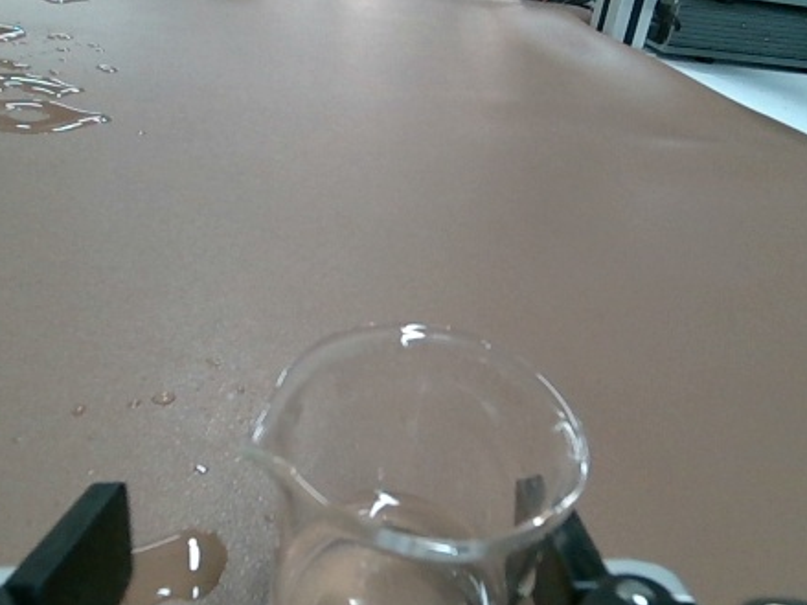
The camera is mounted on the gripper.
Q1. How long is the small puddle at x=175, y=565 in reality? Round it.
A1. 2 centimeters

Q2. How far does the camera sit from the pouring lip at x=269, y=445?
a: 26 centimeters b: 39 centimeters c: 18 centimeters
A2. c

